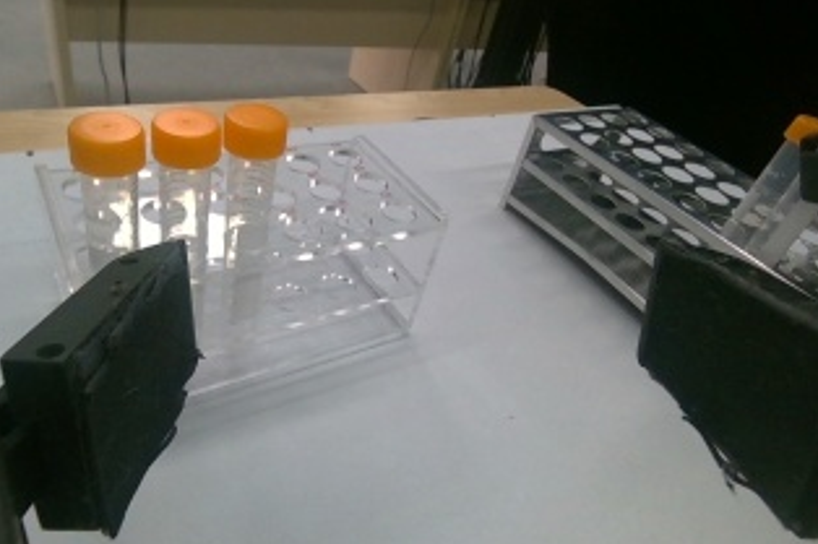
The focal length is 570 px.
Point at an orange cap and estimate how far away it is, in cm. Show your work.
Pixel: (105, 131)
Edges: (69, 144), (144, 144)
Size in pixels = 144 - 69 = 75 px
Actual size: about 2.0 cm
Distance = focal length * actual size / size in pixels = 570 * 2.0 / 75 = 15.2 cm
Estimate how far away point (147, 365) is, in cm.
7.9
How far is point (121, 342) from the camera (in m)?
0.071
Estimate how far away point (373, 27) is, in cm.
167.9
